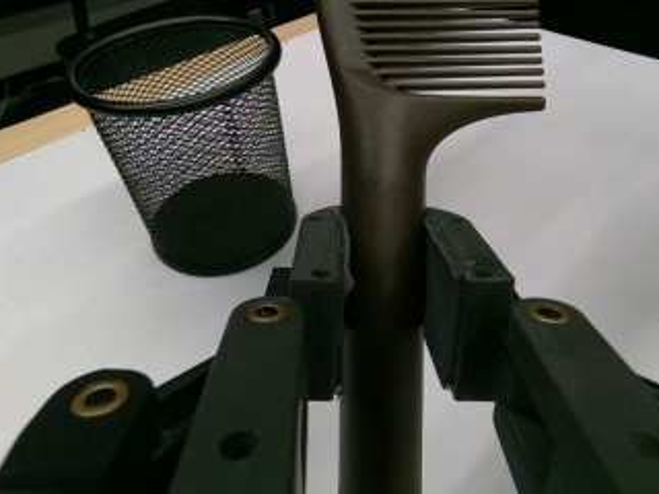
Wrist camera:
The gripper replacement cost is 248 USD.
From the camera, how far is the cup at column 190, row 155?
approximately 18.4 centimeters
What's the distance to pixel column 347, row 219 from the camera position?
approximately 9.0 centimeters
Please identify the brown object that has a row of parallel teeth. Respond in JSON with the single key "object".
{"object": "comb"}
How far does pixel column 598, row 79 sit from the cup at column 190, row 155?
approximately 34.5 centimeters
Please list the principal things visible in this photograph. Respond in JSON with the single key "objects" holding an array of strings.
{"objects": ["comb", "black wire-mesh cup", "robot gripper", "white table surface"]}
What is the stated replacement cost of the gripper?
248 USD
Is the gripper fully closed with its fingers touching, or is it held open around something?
Held open around an object
